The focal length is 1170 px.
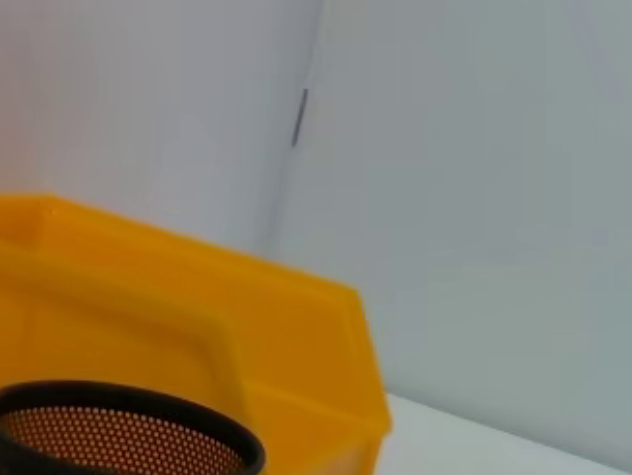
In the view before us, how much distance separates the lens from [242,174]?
0.849 metres

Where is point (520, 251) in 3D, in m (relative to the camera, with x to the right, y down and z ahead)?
(0.148, 0.010, 0.845)

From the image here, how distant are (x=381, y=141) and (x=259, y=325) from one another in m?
0.330

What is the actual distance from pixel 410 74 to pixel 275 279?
33.6 cm

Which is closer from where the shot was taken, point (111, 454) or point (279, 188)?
point (111, 454)

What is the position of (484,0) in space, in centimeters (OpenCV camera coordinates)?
(12.0, -16.9, 85.1)

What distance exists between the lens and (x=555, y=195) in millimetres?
835

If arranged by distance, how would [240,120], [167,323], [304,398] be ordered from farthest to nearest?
[240,120]
[304,398]
[167,323]

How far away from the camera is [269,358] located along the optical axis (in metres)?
0.581

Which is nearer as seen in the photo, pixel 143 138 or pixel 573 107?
pixel 143 138

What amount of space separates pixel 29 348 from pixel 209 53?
0.325 meters

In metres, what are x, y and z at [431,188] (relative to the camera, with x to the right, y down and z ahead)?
(0.085, -0.037, 0.869)

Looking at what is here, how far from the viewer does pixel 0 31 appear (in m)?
0.579

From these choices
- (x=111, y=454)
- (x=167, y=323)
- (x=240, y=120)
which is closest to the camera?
(x=111, y=454)

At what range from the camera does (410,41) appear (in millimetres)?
873

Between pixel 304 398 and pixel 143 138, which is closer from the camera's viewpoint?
pixel 304 398

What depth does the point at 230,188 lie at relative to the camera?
839 millimetres

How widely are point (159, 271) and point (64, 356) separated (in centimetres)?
12.9

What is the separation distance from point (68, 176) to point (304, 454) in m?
0.208

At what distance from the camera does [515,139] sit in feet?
2.772

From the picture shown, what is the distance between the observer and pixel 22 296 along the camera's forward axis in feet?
1.591

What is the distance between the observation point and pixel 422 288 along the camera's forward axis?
0.872 metres

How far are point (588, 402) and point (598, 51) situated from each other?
0.816 ft
